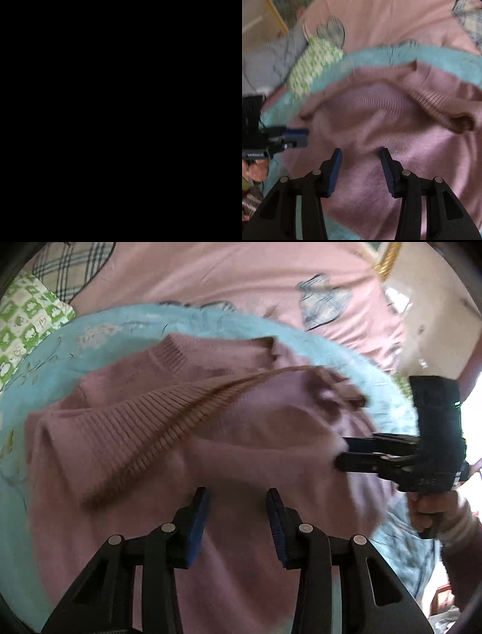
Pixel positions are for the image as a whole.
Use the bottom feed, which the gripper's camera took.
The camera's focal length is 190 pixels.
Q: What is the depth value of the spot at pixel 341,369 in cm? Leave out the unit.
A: 36.8
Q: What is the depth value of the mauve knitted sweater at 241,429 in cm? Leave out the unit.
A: 15.8
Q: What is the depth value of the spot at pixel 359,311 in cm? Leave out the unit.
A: 39.0
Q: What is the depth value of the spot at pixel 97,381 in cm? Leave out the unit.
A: 15.3
